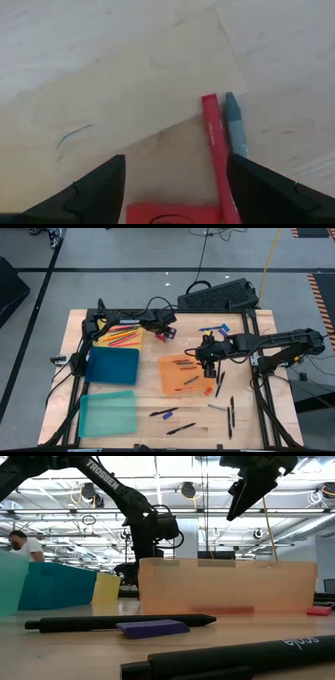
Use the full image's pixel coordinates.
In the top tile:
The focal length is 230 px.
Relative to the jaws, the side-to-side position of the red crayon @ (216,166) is 0.022 m to the right.
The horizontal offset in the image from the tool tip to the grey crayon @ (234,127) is 0.030 m to the right.
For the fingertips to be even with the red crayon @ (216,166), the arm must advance 0.011 m.
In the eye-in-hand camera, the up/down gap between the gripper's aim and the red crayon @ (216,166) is 0.007 m down.
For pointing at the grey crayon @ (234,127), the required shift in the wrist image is up.
